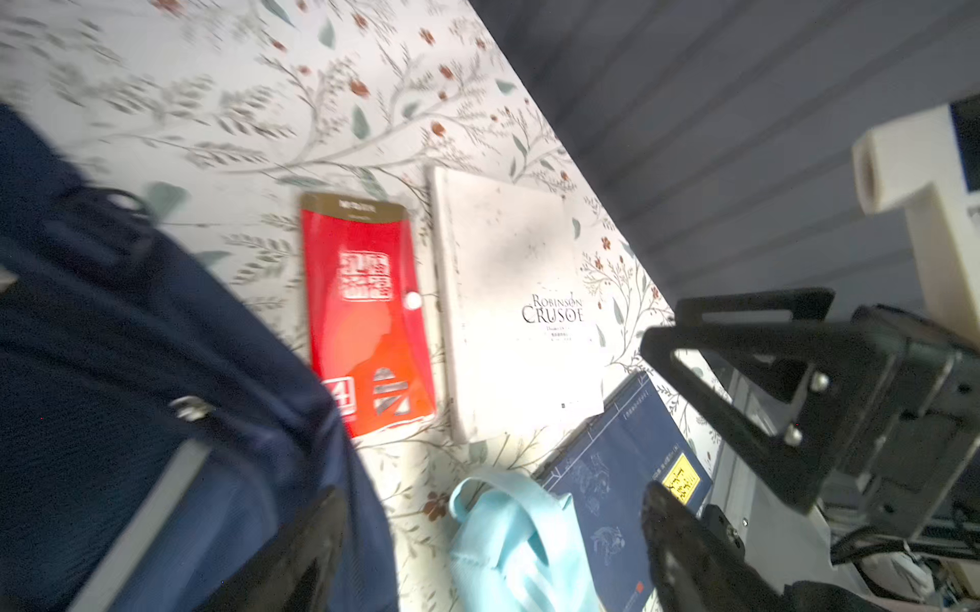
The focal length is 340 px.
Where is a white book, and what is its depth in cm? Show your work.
Location: (522, 349)
Edges: (505, 183), (529, 430)
Size in the image = sqrt((529 - 505)^2 + (430 - 183)^2) = 248 px
Real size: about 21.8 cm
Distance from the camera = focal length * real size / size in the image = 340 * 21.8 / 248 = 29.9 cm
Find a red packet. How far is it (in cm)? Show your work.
Location: (369, 349)
Edges: (347, 195), (380, 429)
Size in the image = sqrt((380 - 347)^2 + (429 - 195)^2) = 236 px
Real size: about 16.1 cm
Distance from the camera = focal length * real size / size in the image = 340 * 16.1 / 236 = 23.2 cm
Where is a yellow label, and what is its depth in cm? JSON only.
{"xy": [682, 479], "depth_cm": 36.0}
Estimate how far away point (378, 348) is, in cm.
24.1
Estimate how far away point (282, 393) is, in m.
0.181
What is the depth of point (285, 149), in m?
0.253
